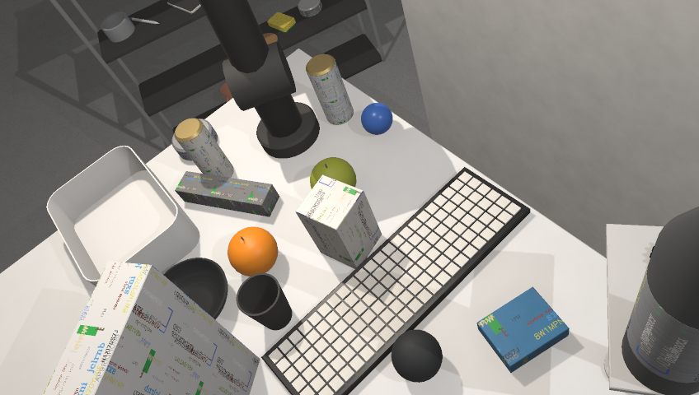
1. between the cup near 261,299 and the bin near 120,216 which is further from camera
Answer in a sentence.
The bin is further.
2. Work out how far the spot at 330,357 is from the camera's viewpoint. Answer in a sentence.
That's 31.0 in.
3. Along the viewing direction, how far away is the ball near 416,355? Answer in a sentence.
Its depth is about 27.9 in.
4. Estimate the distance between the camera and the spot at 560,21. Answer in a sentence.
The camera is 38.6 in from the spot at 560,21.
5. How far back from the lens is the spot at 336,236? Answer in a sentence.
I'd estimate 31.4 in.
